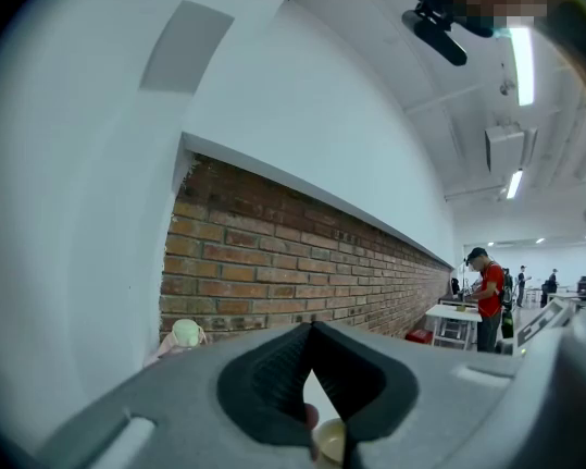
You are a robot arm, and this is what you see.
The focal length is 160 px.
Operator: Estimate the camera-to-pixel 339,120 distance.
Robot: around 678 mm
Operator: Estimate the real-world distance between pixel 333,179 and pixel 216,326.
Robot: around 673 mm
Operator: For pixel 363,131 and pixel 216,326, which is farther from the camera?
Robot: pixel 363,131
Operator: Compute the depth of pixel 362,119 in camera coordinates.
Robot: around 807 mm
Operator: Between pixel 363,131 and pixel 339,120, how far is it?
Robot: around 212 mm
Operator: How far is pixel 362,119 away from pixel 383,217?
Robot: around 595 mm
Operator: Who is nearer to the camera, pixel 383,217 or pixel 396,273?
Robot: pixel 383,217
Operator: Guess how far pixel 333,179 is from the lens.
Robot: around 612 mm
